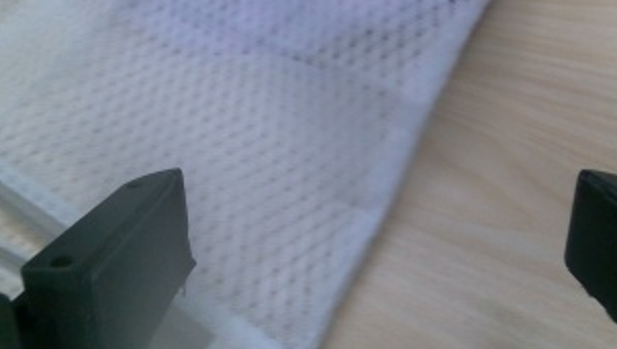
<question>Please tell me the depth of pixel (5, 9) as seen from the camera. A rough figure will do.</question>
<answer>I'd say 274 millimeters.</answer>
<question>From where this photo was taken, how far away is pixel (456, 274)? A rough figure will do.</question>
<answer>That's 144 millimeters.</answer>
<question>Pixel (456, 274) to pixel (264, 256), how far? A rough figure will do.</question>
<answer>Straight line: 65 millimeters.</answer>
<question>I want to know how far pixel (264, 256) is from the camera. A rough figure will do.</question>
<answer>It's 157 millimeters away.</answer>
